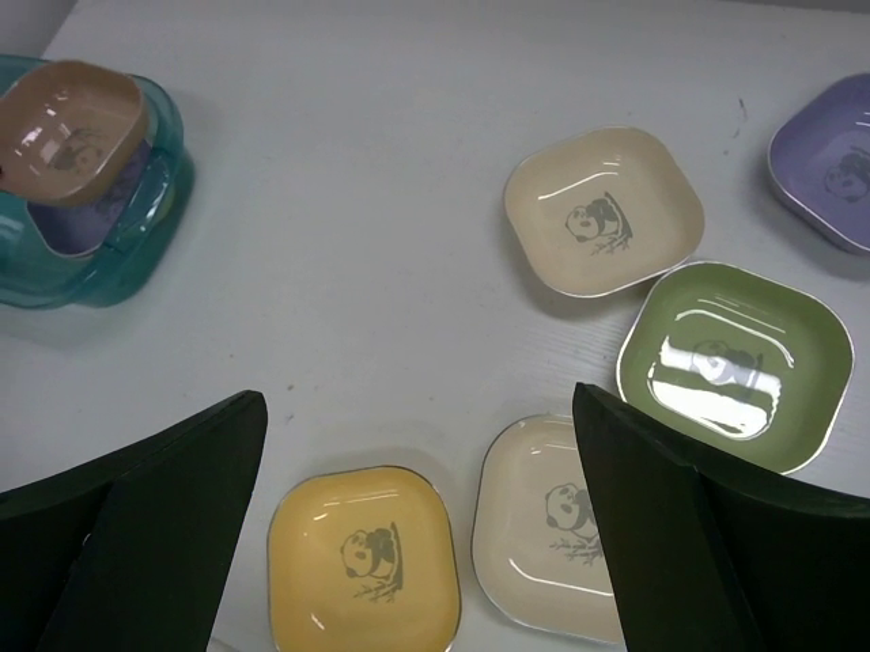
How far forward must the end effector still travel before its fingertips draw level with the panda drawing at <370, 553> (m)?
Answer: 0.052
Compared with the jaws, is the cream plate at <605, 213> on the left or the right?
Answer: right
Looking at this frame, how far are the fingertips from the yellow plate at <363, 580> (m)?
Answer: 0.315
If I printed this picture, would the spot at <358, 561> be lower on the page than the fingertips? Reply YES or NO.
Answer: YES
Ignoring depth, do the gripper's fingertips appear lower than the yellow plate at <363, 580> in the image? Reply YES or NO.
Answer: NO
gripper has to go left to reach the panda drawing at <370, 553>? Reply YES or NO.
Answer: YES
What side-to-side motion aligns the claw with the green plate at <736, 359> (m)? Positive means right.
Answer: 0.235
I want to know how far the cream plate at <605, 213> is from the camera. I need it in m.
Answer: 0.470
